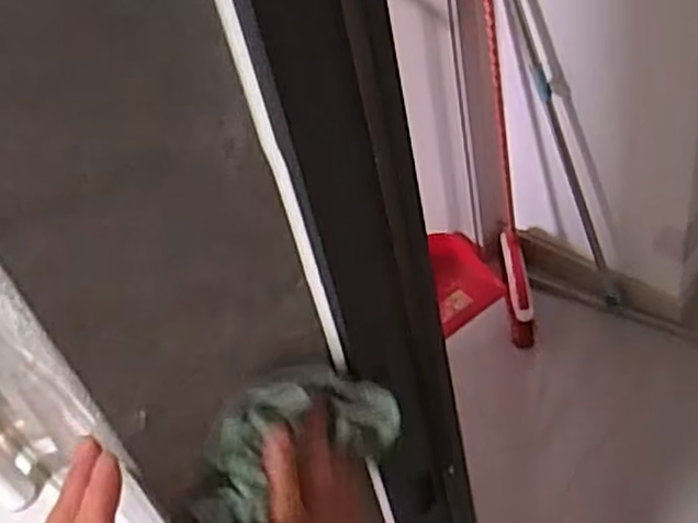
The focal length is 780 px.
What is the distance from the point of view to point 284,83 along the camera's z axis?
29.9 centimetres

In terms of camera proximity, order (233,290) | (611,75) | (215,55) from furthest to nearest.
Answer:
(611,75), (233,290), (215,55)

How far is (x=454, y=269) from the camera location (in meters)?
1.855

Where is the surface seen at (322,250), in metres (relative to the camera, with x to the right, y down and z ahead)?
(-0.010, -0.006, 0.356)

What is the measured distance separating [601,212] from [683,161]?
25.6cm

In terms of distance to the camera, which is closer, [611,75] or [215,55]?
[215,55]

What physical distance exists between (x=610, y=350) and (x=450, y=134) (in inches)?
24.07

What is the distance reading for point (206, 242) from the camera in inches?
12.71

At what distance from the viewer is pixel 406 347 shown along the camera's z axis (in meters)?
0.445

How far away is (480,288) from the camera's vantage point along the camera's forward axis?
1831mm

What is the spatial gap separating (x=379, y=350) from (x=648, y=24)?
3.569 feet

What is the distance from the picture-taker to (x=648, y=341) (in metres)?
1.681

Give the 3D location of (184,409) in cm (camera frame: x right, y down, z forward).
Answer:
(-6.7, 6.1, 35.8)

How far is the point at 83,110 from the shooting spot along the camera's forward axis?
0.261 metres

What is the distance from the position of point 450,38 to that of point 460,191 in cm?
40.9

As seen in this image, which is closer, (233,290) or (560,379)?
(233,290)

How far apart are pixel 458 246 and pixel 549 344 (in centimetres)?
31.6

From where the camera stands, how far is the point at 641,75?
4.439 feet

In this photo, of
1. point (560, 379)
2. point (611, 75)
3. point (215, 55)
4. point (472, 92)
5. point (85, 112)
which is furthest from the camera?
point (560, 379)

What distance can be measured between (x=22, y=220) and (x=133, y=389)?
94 millimetres

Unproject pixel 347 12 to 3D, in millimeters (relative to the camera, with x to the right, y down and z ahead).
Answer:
(0, -99, 301)

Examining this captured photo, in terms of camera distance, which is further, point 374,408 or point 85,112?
point 374,408

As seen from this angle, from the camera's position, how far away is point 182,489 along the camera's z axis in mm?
373
